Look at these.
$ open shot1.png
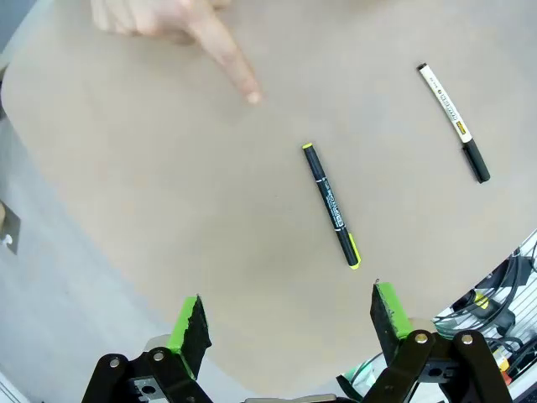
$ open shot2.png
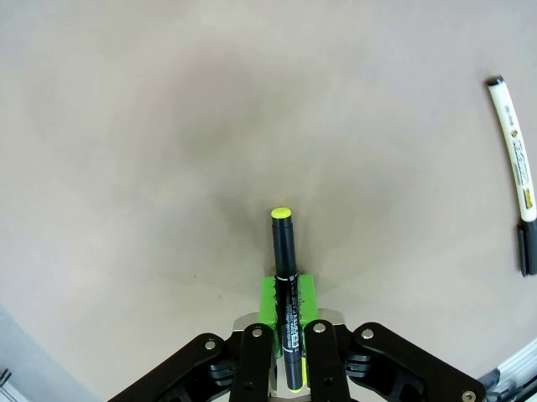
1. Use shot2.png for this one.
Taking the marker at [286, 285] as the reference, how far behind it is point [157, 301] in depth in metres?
0.029
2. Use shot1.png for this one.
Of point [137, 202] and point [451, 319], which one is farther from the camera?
point [451, 319]
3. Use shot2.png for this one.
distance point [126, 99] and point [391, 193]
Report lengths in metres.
0.137
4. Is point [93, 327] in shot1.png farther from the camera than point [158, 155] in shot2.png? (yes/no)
Yes
